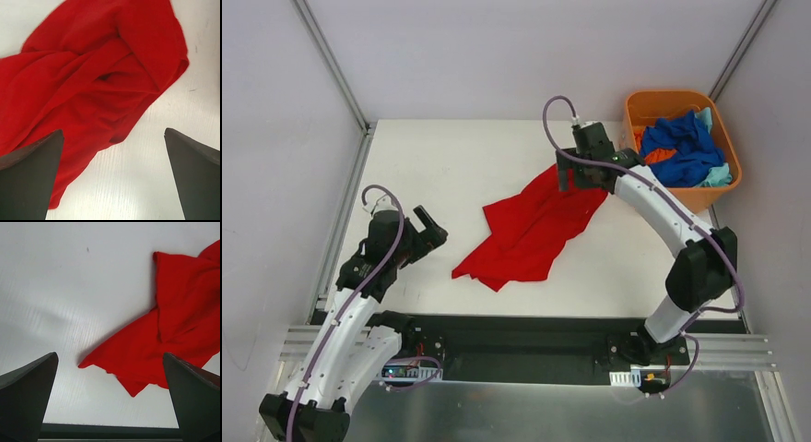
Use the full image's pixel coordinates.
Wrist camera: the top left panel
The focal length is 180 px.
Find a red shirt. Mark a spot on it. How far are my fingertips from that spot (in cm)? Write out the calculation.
Where the fingertips would meet: at (114, 132), depth: about 14.9 cm
Red shirt: at (82, 78), depth: about 28.0 cm
Ahead = object depth - fingertip depth = 28.0 - 14.9 = 13.1 cm
Right of the fingertips: about -5.0 cm
Down from the fingertips: about -6.9 cm
Straight-line distance = sqrt(ahead^2 + right^2 + down^2) = sqrt(13.1^2 + (-5.0)^2 + (-6.9)^2) = 15.6 cm
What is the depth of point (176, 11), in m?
0.299
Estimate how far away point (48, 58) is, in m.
0.284
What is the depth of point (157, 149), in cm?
33.1
